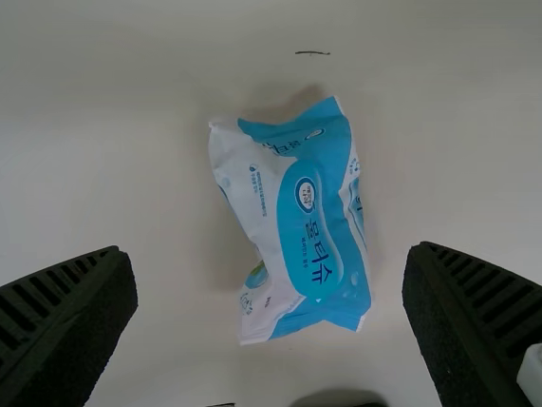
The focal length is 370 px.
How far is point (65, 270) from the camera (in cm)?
10.0
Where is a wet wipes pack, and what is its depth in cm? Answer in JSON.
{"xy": [286, 176], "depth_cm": 18.8}
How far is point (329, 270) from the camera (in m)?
0.204
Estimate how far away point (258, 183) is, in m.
0.188
